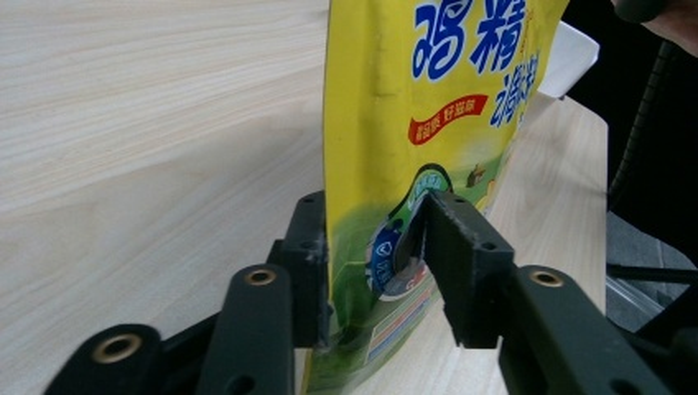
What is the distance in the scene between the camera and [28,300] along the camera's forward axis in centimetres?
13.0

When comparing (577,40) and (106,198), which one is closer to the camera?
(106,198)

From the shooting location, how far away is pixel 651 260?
1571 millimetres

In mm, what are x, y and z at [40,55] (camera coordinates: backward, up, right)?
(-212, 86, -185)

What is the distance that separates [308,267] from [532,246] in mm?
232

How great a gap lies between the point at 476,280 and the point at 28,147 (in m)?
0.21

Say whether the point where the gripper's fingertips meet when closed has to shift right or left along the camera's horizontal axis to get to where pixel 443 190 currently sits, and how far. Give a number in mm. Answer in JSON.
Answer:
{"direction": "right", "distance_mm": 18}

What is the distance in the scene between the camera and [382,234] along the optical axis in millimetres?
85

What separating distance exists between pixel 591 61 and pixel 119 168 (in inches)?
15.88

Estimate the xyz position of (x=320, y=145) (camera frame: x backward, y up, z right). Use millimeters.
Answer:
(-248, 36, -20)

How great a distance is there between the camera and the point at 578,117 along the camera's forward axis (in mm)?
488

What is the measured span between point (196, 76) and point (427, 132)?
8.70 inches

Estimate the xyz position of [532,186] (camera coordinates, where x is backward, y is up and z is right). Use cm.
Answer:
(-31.4, 1.0, 16.1)

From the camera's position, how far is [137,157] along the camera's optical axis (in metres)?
0.19

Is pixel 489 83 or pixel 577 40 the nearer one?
pixel 489 83

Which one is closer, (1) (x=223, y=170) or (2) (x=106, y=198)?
(2) (x=106, y=198)

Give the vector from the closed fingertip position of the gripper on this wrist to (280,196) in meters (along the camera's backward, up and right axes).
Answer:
(-0.092, 0.008, -0.049)

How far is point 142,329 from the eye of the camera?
5.8 centimetres

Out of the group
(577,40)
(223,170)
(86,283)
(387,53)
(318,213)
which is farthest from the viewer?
(577,40)

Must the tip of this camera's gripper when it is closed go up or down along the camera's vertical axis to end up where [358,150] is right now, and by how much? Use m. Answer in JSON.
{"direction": "up", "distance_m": 0.017}

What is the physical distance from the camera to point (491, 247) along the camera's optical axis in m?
0.08

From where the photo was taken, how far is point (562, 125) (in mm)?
443

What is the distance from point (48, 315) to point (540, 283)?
0.16 m

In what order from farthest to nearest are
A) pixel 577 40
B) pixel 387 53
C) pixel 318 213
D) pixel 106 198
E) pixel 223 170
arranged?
1. pixel 577 40
2. pixel 223 170
3. pixel 106 198
4. pixel 318 213
5. pixel 387 53

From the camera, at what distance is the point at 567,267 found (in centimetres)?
25.4

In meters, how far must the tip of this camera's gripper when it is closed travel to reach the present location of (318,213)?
0.03

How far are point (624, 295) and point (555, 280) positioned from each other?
5.517 feet
